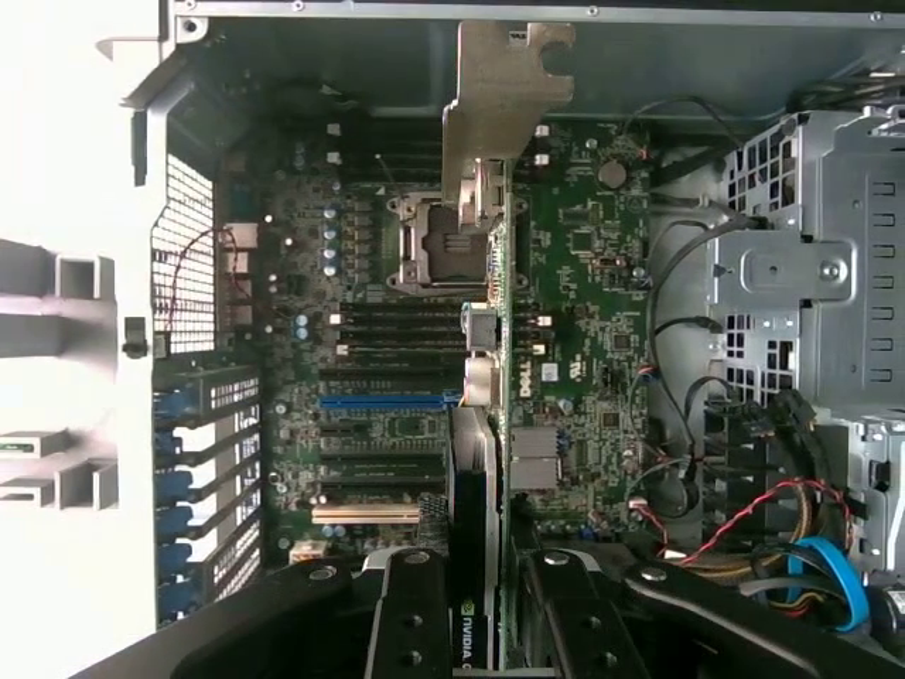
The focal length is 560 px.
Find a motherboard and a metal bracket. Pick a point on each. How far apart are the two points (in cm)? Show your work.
Motherboard: at (359, 279), depth ≈ 40.2 cm
Metal bracket: at (506, 91), depth ≈ 10.8 cm
Gap across the image ≈ 7.7 cm
Depth gap = 40.2 − 10.8 = 29.4 cm
Straight-line distance = √(gap across the image² + depth gap²) = √(7.7² + 29.4²) = 30.4 cm
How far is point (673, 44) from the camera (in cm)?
29.1
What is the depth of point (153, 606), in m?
0.261
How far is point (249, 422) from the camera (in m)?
0.382
